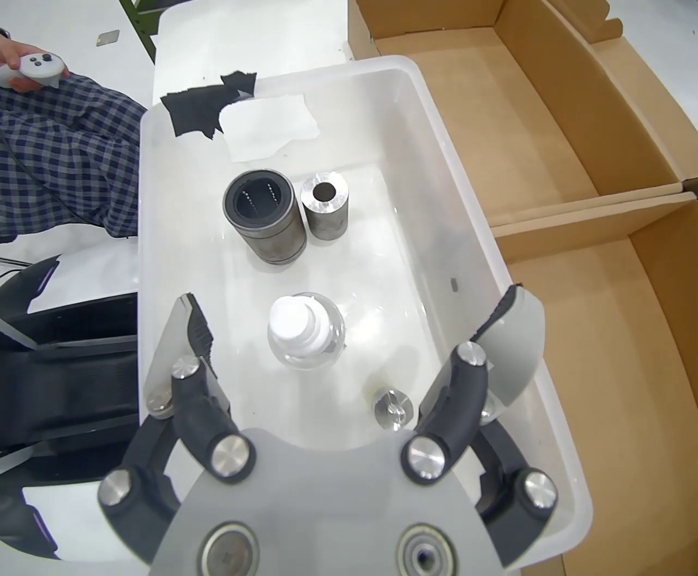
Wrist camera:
Between the spot at pixel 150,99 and the spot at pixel 495,213, the lens is nearest to the spot at pixel 495,213.
Looking at the spot at pixel 101,334 and the spot at pixel 439,181, the camera sits closer to the spot at pixel 439,181.
Seen from the camera, the spot at pixel 420,18 lies at a depth of 308 millimetres.
The z-distance from the camera to the spot at pixel 366,37 is 249 millimetres.
The spot at pixel 584,513 is at a depth of 100 millimetres.
The estimated distance from the spot at pixel 150,99 to the spot at pixel 584,513 is 1624 millimetres.
